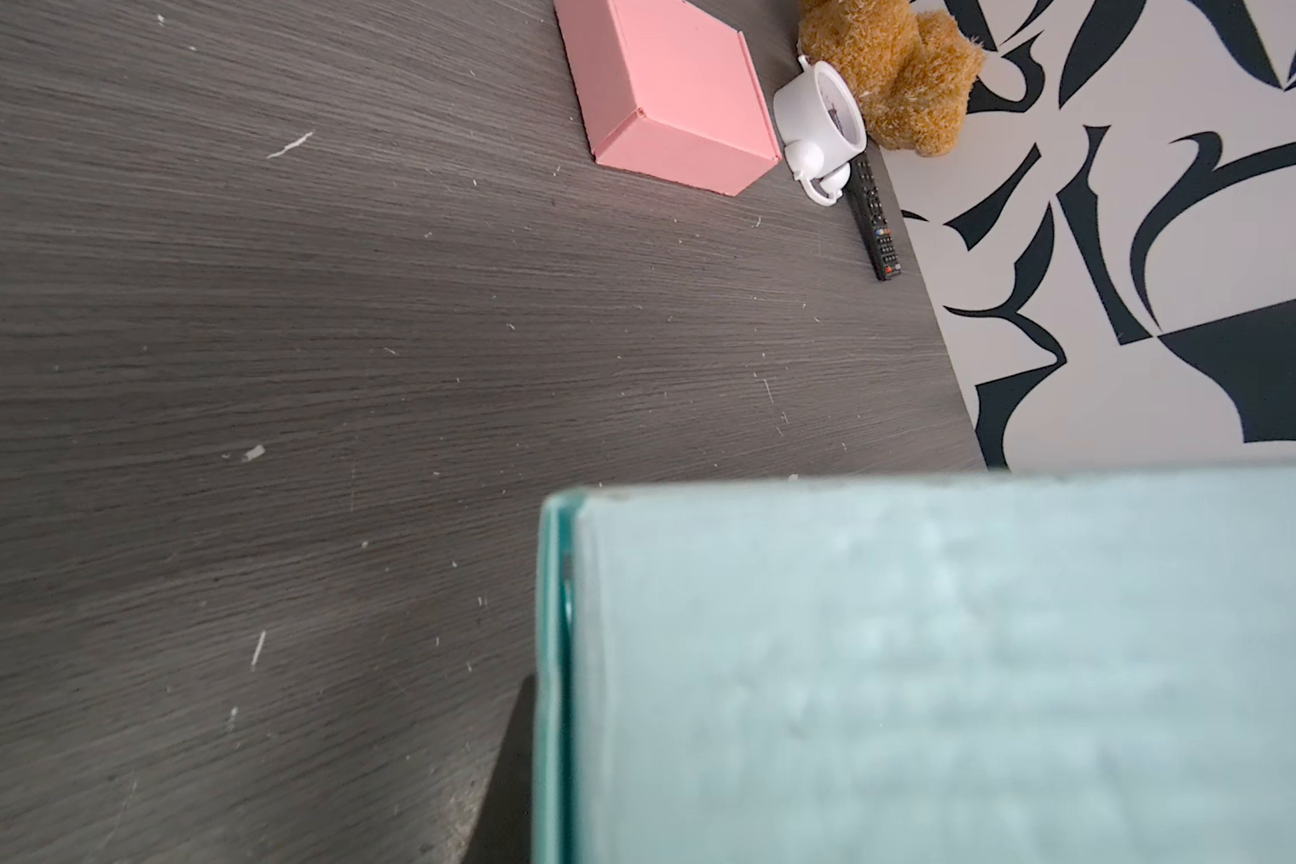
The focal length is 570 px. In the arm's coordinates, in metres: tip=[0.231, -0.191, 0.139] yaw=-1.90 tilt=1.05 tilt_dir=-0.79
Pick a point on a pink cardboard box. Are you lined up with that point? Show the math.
Pink cardboard box: pixel (677, 119)
Spot straight below the gripper: (330, 685)
Gap right in the image ≈ 0.139 m
Gap up in the image ≈ 0.277 m
Image right, in the arm's axes = (cos(yaw), sin(yaw)) = (cos(-1.90), sin(-1.90)) = (-0.323, -0.946)
Image up, in the arm's axes = (-sin(yaw), cos(yaw)) = (0.946, -0.323)
Move = gap right * image right + gap up * image up = 0.139 * (-0.323, -0.946) + 0.277 * (0.946, -0.323) = (0.217, -0.221) m
Target = tip + move = (0.231, -0.191) + (0.217, -0.221) = (0.448, -0.412) m
Length of the move = sqrt(0.217^2 + (-0.221)^2) = 0.310 m
Lined up (within 0.02 m)? 0.310 >= 0.02, so no
